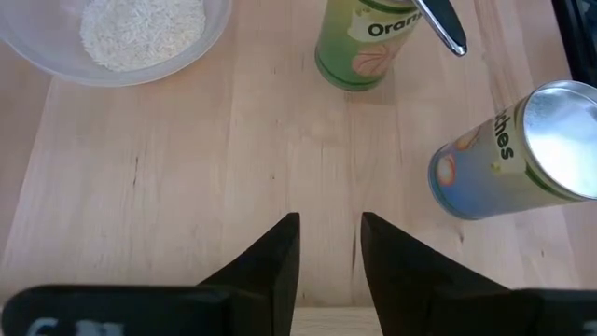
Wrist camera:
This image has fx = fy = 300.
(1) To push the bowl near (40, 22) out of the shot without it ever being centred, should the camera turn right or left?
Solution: right
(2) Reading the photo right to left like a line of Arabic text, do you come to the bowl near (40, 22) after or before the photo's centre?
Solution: after
